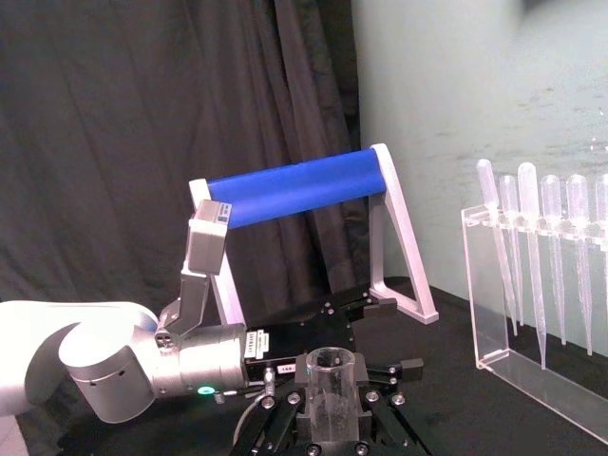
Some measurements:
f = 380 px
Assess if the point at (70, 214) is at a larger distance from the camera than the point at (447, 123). yes
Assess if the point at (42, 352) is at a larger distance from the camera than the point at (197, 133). no
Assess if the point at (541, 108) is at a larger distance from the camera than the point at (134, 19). no
